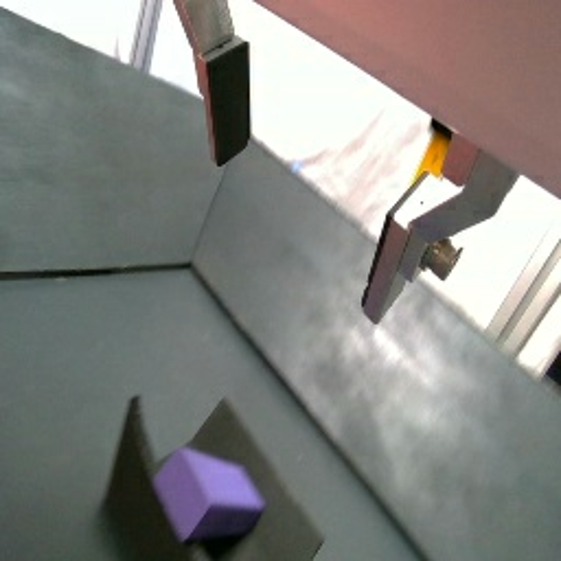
Pixel (x=152, y=229) appears at a camera distance of 46.1 cm.
The camera's distance to pixel (x=134, y=123) comes out to 45.3 cm.
Between pixel (x=360, y=312) and pixel (x=253, y=55), the distance is 46.7 cm.
